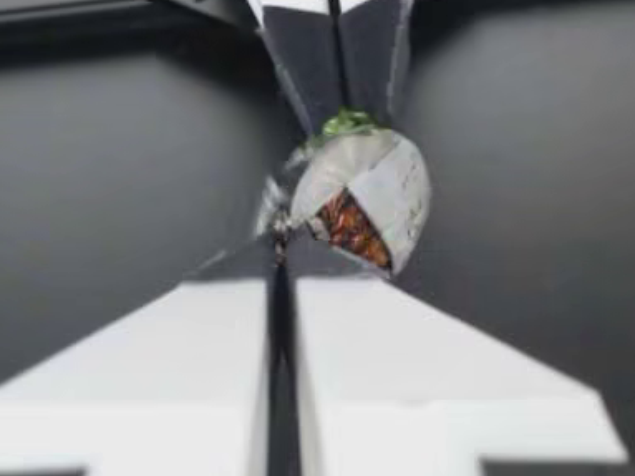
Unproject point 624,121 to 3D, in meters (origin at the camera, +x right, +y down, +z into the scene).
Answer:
(0.146, -0.056, 0.507)

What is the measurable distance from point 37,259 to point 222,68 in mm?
164

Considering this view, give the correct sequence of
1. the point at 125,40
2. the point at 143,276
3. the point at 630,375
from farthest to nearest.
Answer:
the point at 125,40 → the point at 143,276 → the point at 630,375

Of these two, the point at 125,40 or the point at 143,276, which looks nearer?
the point at 143,276

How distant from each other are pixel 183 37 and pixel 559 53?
0.705 feet

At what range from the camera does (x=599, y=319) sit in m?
0.417

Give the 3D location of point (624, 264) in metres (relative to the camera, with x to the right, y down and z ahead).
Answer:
(0.126, 0.011, 0.438)

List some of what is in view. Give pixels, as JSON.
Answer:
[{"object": "candy", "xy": [362, 189]}]

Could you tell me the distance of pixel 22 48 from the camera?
62.7cm

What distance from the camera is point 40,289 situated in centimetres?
46.8

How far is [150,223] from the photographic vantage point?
19.40 inches

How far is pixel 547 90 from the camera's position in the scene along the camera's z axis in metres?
0.533

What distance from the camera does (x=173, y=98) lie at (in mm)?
568

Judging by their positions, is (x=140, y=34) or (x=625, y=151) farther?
(x=140, y=34)

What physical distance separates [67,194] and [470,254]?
20.0 centimetres

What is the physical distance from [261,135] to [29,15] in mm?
185

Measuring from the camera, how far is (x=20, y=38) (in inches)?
24.67

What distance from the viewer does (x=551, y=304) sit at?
1.398 ft
